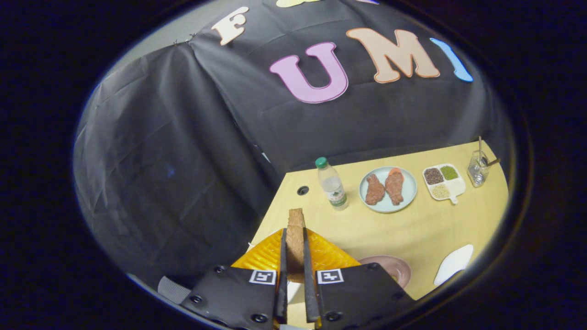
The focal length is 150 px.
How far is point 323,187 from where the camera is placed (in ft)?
1.41

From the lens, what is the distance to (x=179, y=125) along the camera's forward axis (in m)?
0.49

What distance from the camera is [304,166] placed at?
87.2 cm

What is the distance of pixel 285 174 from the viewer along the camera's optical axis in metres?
0.84

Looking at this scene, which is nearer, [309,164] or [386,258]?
[386,258]

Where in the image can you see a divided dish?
(444, 182)

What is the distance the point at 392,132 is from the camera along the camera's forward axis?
1.925 ft

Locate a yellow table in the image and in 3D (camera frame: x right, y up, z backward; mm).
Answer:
(403, 229), at (310, -196, -327)

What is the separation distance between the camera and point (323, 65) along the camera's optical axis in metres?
0.46

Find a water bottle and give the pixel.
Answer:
(333, 184)

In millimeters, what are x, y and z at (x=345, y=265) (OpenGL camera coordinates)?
(31, -71, -76)

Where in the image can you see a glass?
[478,168]

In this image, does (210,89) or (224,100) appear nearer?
(210,89)

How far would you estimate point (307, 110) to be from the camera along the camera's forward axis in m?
0.65

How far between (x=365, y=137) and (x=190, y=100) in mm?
885

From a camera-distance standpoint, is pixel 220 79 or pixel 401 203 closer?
pixel 401 203

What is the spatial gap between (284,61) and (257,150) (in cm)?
57.2

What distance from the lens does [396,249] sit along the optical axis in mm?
289

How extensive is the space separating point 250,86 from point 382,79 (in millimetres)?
602

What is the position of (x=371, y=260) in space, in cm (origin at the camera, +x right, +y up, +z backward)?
(19.1, -26.6, -28.7)

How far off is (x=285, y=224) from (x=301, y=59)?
0.78 metres
